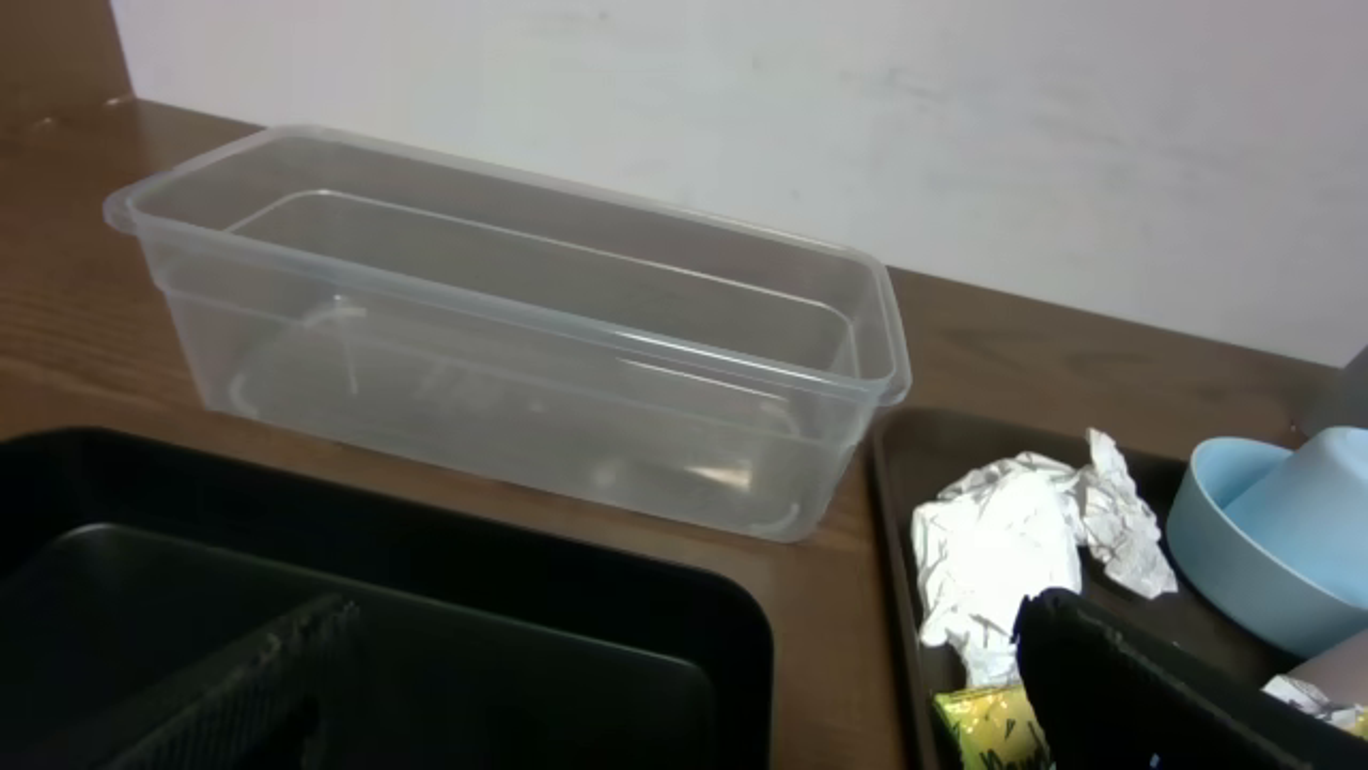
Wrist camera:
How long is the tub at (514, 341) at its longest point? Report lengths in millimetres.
Looks like 284 millimetres.
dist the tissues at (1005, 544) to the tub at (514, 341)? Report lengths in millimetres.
approx 220 millimetres
